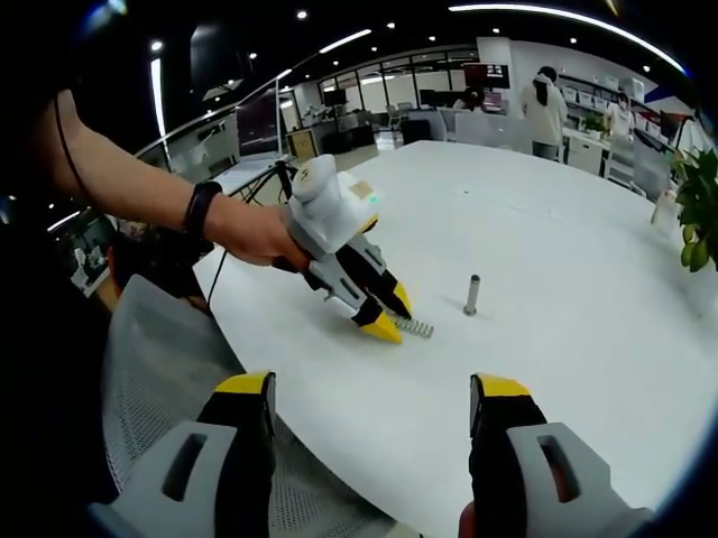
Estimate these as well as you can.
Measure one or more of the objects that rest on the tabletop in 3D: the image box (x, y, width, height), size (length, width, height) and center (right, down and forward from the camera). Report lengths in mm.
- metal cylinder: [463, 275, 17, 41], [14, 11, 56], [131, 33, 254] mm

